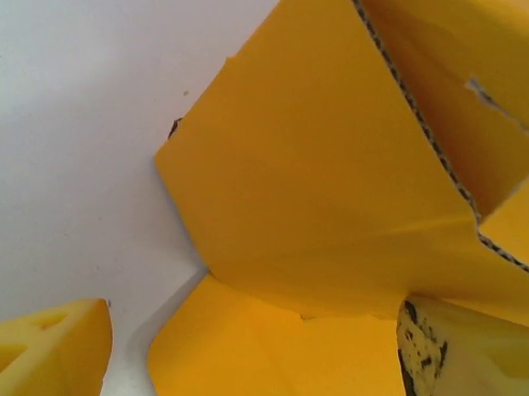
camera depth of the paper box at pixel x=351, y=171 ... 3 inches
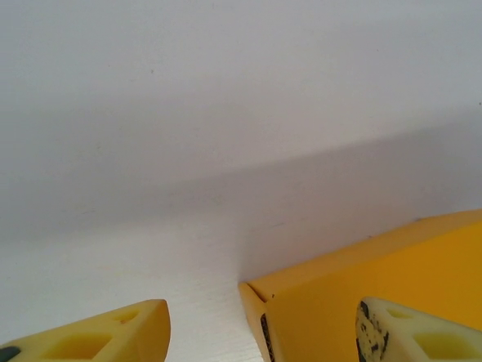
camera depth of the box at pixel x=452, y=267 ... 6 inches
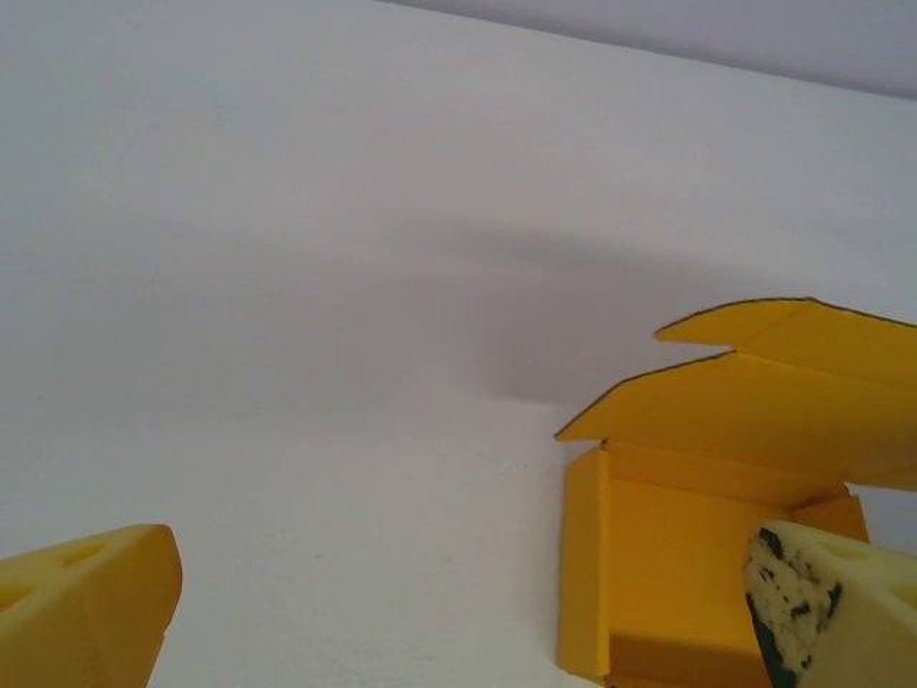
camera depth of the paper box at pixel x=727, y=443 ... 10 inches
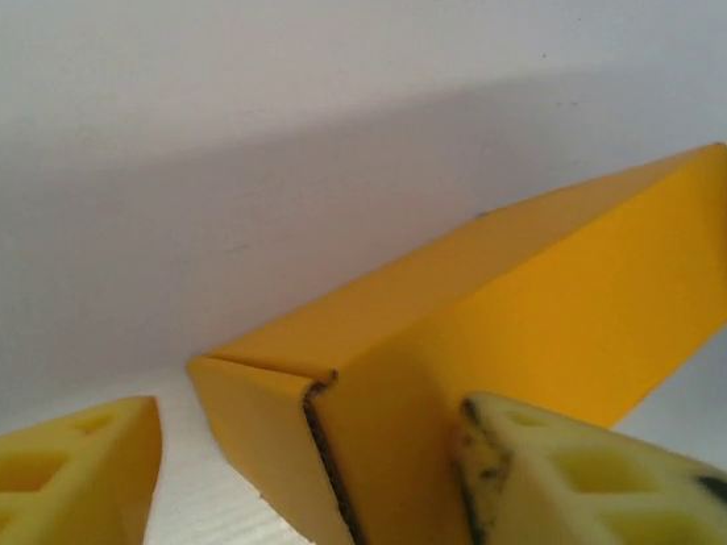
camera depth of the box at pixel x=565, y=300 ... 5 inches
